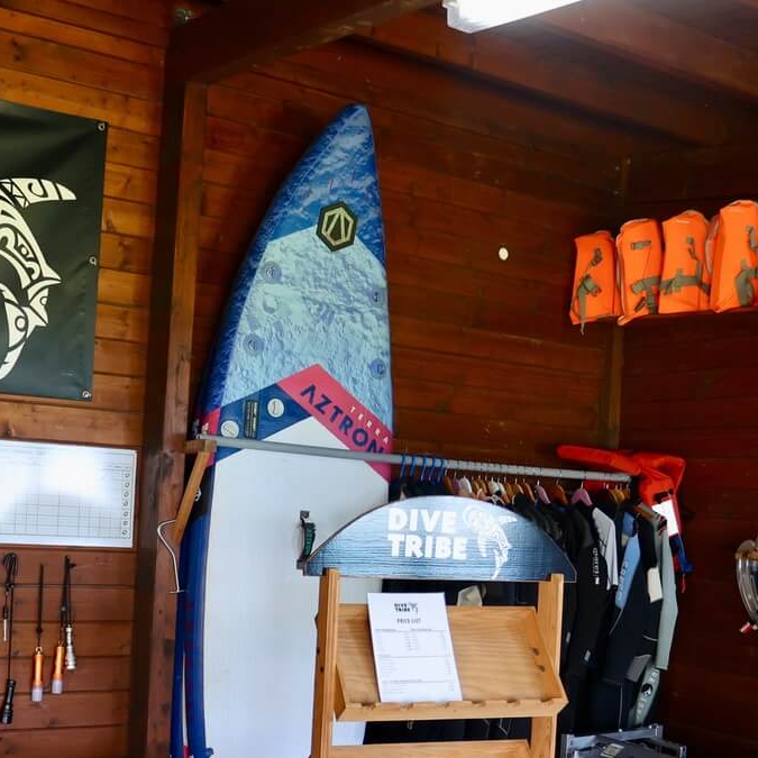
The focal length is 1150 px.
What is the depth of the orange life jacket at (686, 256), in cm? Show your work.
Opposite edges: (686, 210), (683, 313)
Physical size ≈ 37.1 cm
Size in the image = sqrt((686 - 683)^2 + (313 - 210)^2) = 103 px
Depth = focal length * physical size / size in the image = 1150 * 37.1 / 103 = 414.2 cm
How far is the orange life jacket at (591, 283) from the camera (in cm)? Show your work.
Opposite edges: (594, 232), (594, 322)
Physical size ≈ 35.6 cm
Size in the image = 322 - 232 = 90 px
Depth = focal length * physical size / size in the image = 1150 * 35.6 / 90 = 454.9 cm
